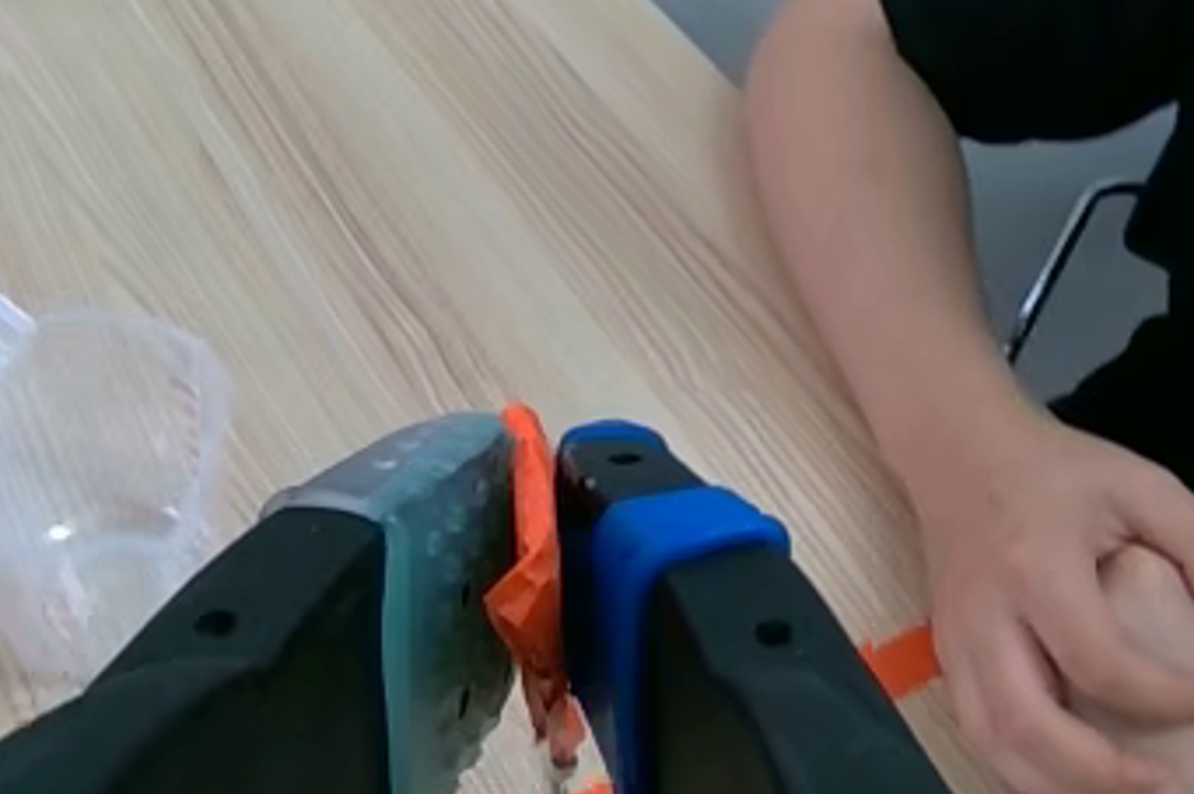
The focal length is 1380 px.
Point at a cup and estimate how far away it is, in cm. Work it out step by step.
Location: (54, 445)
Edges: (19, 657), (74, 308)
Span in pixels = sqrt((74 - 19)^2 + (657 - 308)^2) = 353 px
True span ≈ 10.9 cm
Depth = focal length * true span / span in pixels = 1380 * 10.9 / 353 = 42.6 cm
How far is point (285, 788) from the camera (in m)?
0.088
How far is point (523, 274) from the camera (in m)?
0.586
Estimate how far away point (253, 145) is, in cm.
61.0
